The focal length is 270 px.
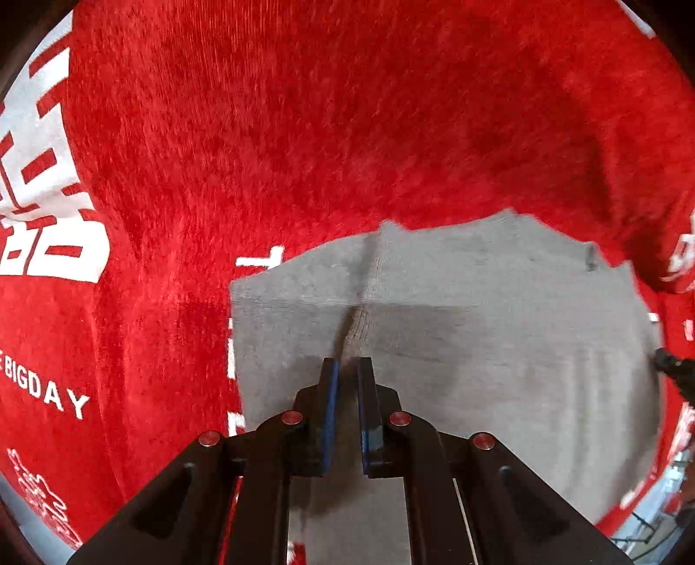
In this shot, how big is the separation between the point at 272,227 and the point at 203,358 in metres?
0.096

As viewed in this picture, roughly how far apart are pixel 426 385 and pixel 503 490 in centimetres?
9.1

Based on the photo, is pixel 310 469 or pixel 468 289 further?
pixel 468 289

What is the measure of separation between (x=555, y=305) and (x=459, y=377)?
0.100 m

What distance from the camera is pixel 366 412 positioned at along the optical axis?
3.37 inches

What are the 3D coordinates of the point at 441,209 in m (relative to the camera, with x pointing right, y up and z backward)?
(0.066, 0.060, -0.174)

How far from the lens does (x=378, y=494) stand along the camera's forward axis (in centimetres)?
11.5

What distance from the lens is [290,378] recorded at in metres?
0.139

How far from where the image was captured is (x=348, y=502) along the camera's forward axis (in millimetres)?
114

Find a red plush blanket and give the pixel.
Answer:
(304, 131)

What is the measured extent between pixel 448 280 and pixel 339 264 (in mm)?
67

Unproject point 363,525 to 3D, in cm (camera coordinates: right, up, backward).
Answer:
(0.8, -12.8, -10.7)

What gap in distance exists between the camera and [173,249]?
0.165 metres

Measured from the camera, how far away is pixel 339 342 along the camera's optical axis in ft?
0.469

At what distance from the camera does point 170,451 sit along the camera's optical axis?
0.124 meters

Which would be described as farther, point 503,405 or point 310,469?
point 503,405

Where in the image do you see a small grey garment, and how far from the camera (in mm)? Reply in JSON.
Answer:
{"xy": [478, 348], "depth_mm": 147}

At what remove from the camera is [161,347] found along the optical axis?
0.481 feet
